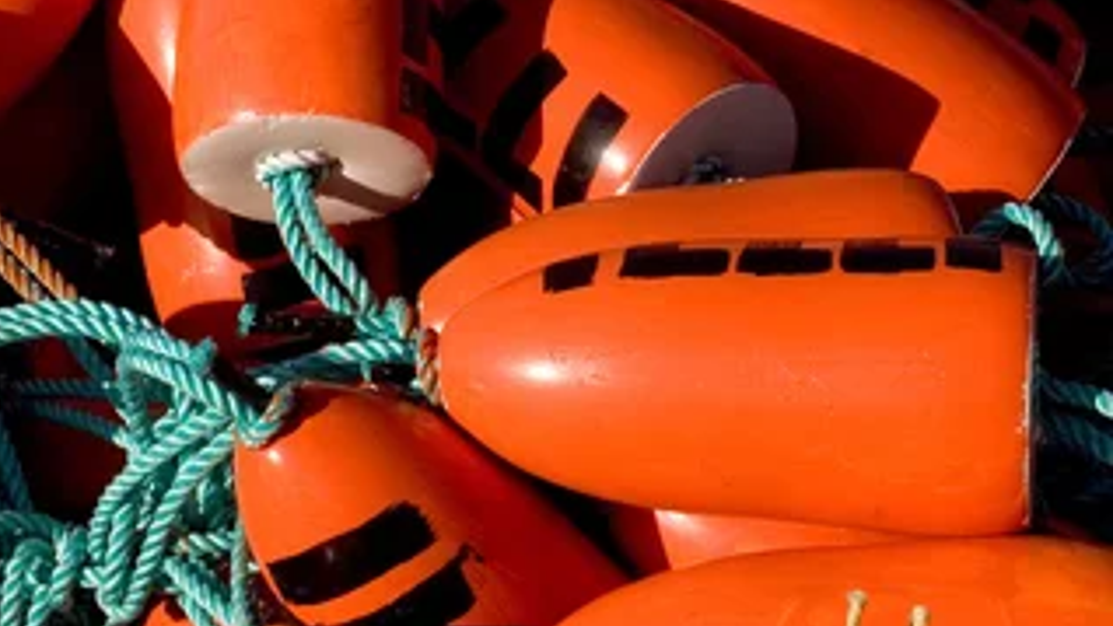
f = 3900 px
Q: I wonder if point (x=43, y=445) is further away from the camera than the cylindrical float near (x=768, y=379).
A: yep
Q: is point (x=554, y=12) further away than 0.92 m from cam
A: yep
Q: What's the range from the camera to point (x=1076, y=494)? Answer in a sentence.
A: Point (x=1076, y=494) sits about 2.14 m away.
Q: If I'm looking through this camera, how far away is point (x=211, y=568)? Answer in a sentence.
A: It's roughly 2.13 m from the lens.
